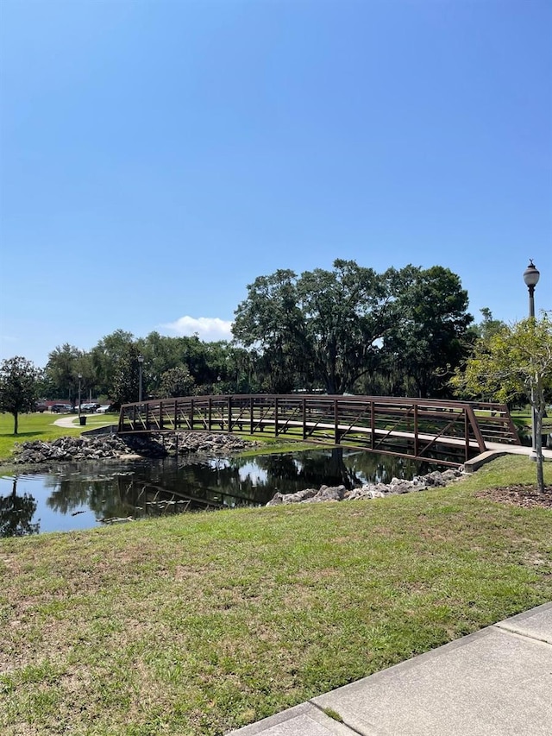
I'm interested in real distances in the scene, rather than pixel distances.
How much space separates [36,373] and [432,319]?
31.4 meters

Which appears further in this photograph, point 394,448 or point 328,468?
point 394,448

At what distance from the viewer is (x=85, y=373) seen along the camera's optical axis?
59.2 meters

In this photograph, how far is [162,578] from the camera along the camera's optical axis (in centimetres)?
473

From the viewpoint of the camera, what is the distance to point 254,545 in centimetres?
575

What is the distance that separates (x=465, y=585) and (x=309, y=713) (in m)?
2.34

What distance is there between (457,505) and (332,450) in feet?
68.9

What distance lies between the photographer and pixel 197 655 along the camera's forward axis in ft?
10.7

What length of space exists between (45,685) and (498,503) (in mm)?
6711

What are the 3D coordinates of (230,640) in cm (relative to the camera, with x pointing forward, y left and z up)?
(344, 33, -201)

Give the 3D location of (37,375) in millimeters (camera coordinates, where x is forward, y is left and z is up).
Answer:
(31672, 16181, -527)

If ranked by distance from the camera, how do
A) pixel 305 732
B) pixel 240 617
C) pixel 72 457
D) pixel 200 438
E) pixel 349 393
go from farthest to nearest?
pixel 349 393 → pixel 200 438 → pixel 72 457 → pixel 240 617 → pixel 305 732

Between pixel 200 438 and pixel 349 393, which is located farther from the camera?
pixel 349 393

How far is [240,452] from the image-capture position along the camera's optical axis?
27.7 metres

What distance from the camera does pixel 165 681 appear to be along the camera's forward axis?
297cm

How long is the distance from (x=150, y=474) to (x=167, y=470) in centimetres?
121

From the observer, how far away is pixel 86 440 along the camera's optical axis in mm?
27219

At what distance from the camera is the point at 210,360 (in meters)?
66.6

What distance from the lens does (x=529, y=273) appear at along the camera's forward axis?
9.99 m

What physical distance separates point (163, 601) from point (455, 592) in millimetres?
2632

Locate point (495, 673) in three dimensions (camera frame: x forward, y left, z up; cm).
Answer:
(302, -142, -197)

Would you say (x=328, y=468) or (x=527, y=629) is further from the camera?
(x=328, y=468)

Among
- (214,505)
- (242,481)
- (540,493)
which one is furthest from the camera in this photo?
(242,481)
